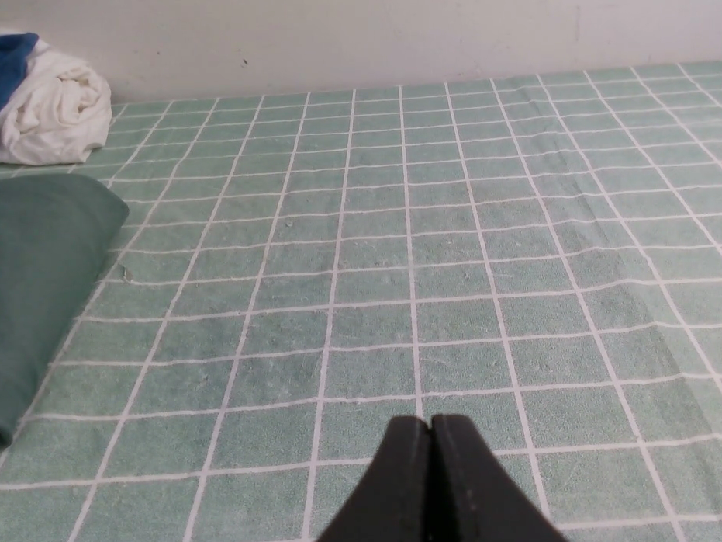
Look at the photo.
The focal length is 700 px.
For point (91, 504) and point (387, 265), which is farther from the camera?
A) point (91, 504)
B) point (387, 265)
B
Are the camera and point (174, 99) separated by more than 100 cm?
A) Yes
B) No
B
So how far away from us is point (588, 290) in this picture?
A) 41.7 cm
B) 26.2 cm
A
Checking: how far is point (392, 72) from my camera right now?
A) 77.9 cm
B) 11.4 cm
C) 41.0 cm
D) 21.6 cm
A
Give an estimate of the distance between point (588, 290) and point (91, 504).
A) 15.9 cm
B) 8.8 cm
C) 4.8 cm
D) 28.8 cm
D
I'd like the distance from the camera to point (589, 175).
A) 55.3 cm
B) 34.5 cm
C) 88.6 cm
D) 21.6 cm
A
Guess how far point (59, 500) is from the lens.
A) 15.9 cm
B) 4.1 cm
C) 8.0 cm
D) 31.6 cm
D
